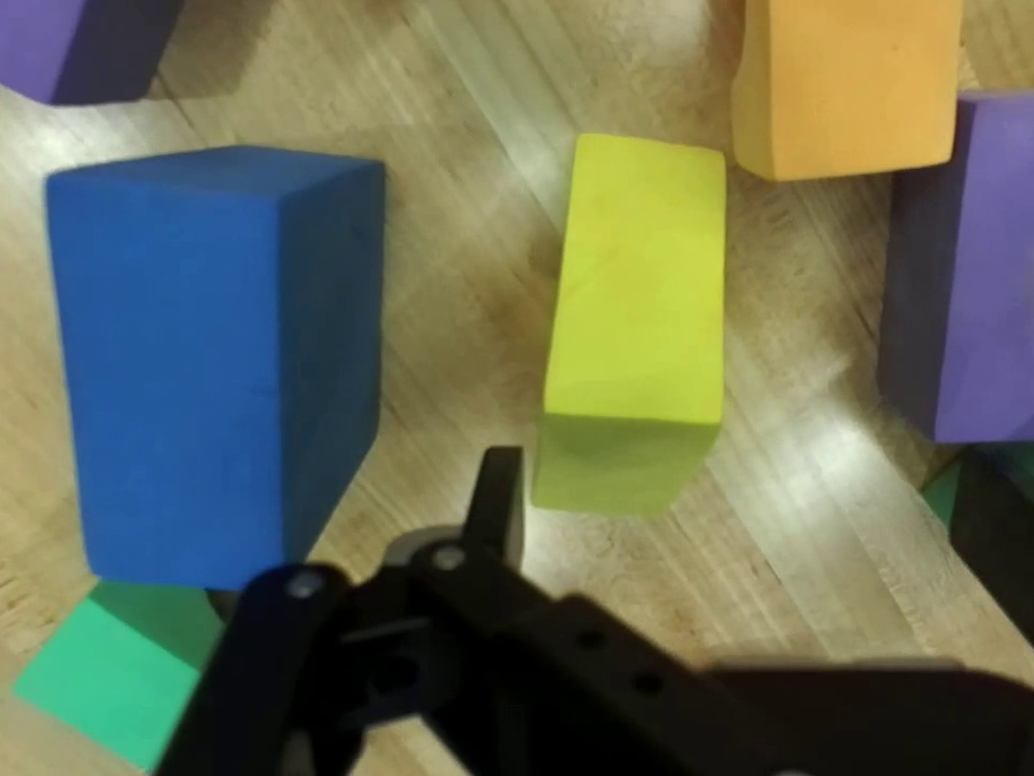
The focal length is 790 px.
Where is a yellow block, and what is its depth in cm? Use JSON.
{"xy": [641, 302], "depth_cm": 17.4}
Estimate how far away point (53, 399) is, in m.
0.22
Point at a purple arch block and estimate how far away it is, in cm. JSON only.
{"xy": [1023, 248], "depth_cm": 16.8}
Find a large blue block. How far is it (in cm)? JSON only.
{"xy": [184, 365], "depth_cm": 13.4}
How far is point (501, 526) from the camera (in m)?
0.12
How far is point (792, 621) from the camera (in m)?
0.24
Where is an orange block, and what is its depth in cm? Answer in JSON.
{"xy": [853, 97], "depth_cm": 15.7}
